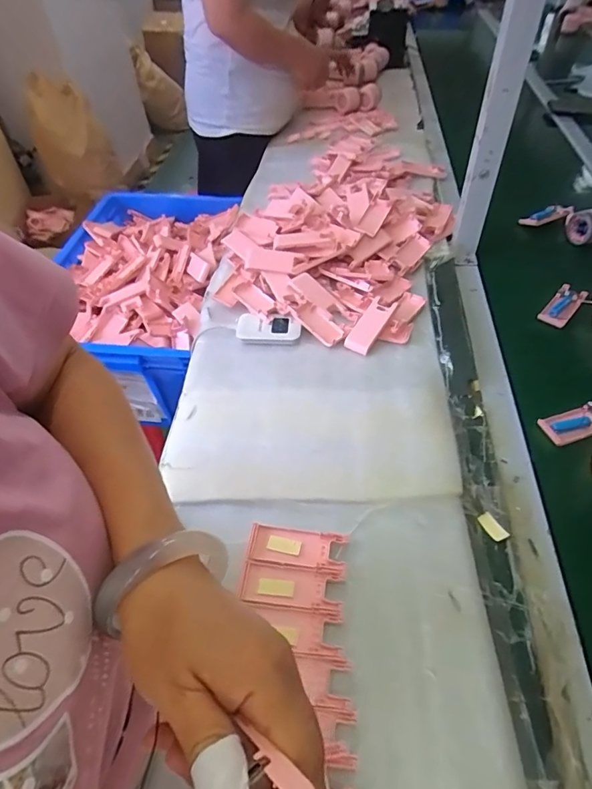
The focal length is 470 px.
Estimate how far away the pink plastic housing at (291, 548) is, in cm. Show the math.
Opposite edges: (247, 551), (343, 562)
Actual size ≈ 10.2 cm
Apparent size = √((343 − 247)² + (562 − 551)²) = 97 px
Distance = focal length × actual size / apparent size = 470 × 10.2 / 97 = 49.4 cm
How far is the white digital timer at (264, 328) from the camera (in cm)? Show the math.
Opposite edges: (235, 327), (301, 331)
Actual size ≈ 10.0 cm
Apparent size = √((301 − 235)² + (331 − 327)²) = 66 px
Distance = focal length × actual size / apparent size = 470 × 10.0 / 66 = 71.2 cm
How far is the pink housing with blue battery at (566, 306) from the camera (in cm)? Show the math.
Opposite edges: (586, 291), (555, 328)
Actual size ≈ 7.6 cm
Apparent size = √((586 − 555)² + (328 − 291)²) = 48 px
Distance = focal length × actual size / apparent size = 470 × 7.6 / 48 = 74.4 cm
